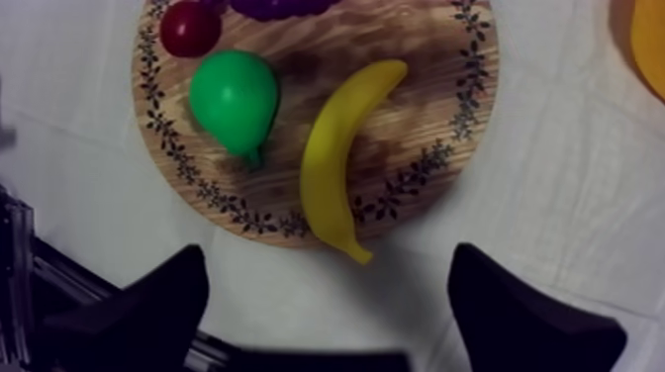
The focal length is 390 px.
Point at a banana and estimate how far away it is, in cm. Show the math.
Pixel: (363, 91)
Endpoints: (330, 244), (363, 68)
Apparent size = sqrt((363 - 330)^2 + (244 - 68)^2) = 179 px
Real size ≈ 12.6 cm
Distance from the camera = focal length * real size / apparent size = 390 * 12.6 / 179 = 27.5 cm
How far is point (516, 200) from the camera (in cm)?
28.9
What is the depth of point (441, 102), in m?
0.274
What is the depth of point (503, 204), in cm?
29.1
